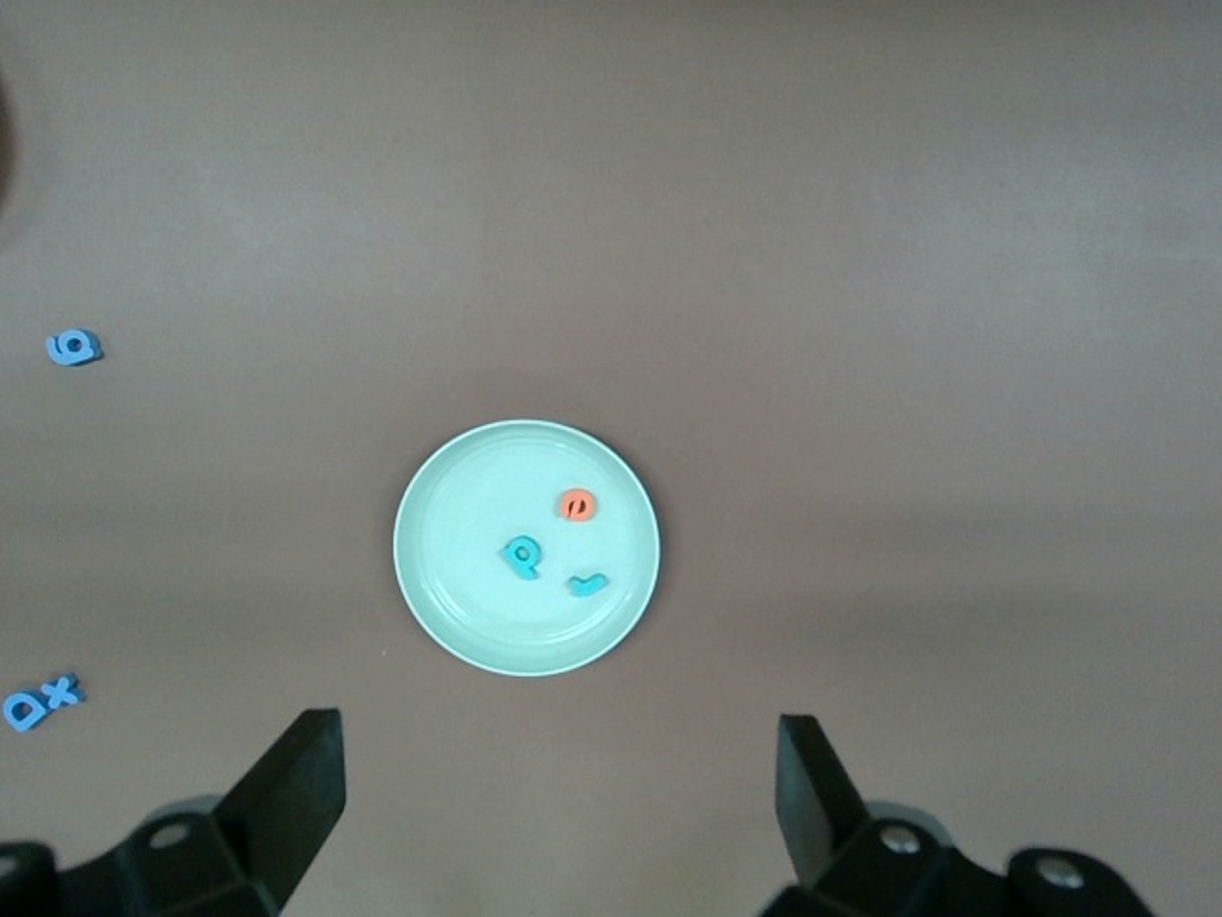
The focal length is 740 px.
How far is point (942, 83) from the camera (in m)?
0.517
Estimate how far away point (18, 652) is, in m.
0.595
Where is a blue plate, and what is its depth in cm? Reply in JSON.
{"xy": [527, 581], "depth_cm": 57.7}
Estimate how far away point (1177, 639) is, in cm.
58.0
